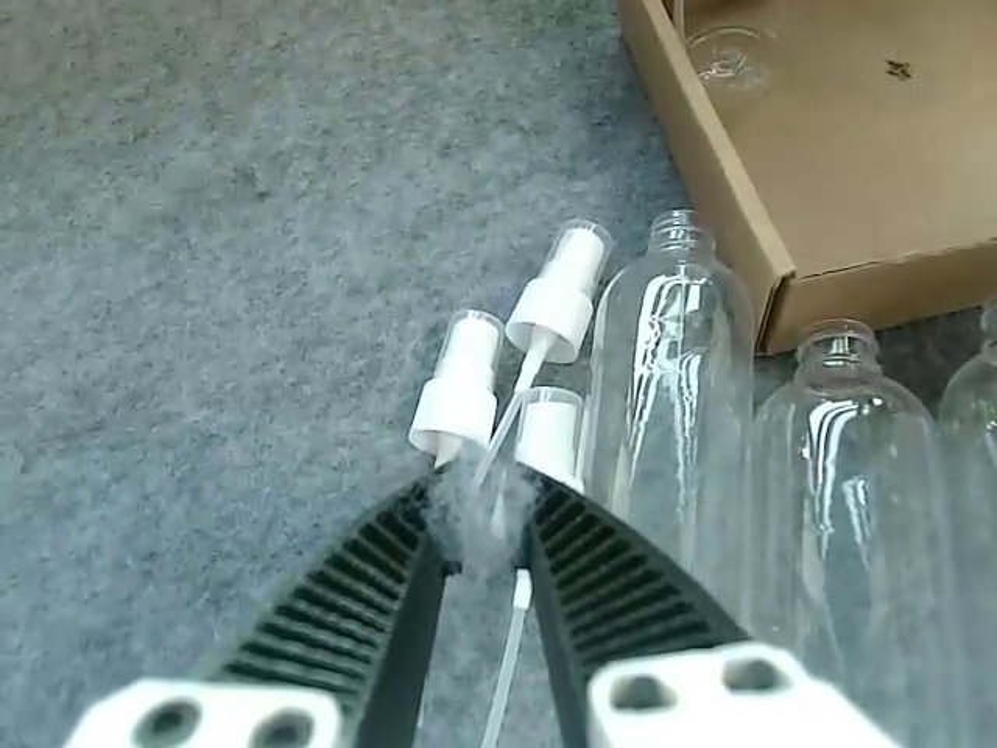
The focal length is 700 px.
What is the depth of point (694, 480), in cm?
17.2
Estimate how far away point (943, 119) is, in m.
0.231
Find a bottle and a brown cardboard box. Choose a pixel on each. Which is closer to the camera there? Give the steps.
Bottle: at (846, 529), depth ≈ 16.7 cm
Brown cardboard box: at (843, 186), depth ≈ 22.7 cm
Compare the depths: 16.7 < 22.7
Closer to the camera: bottle
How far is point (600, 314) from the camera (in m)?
0.194
